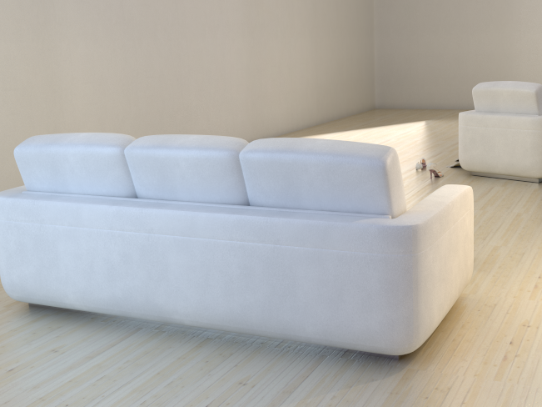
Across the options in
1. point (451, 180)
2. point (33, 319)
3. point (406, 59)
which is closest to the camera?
point (33, 319)

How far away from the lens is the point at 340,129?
413 inches

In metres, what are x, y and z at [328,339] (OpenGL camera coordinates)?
(0.23, -0.53, -2.93)

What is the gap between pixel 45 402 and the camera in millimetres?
2760

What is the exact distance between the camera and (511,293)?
3.58 meters

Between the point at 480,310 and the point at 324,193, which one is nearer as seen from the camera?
the point at 324,193

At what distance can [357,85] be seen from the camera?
12.6 m

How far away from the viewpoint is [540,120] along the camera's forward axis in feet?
19.5

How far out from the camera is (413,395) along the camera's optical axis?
2623 mm

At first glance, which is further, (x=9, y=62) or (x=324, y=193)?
(x=9, y=62)

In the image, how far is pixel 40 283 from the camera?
356cm

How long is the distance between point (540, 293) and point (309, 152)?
1.49 meters

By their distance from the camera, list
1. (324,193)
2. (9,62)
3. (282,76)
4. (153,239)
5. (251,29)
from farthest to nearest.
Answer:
(282,76) > (251,29) > (9,62) > (153,239) > (324,193)

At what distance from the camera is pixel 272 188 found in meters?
3.01

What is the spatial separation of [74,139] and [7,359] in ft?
3.24

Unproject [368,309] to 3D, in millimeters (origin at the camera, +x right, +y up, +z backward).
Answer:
(370, -398, -2805)

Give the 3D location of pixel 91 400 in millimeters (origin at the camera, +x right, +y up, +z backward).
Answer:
(-639, -701, -2749)

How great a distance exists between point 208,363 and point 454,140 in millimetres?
6594

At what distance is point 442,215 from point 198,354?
114cm

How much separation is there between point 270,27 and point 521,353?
24.3 feet

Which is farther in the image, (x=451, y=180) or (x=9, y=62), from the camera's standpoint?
(x=451, y=180)

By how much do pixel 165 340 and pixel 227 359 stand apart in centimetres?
36

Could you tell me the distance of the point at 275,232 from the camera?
9.59 ft
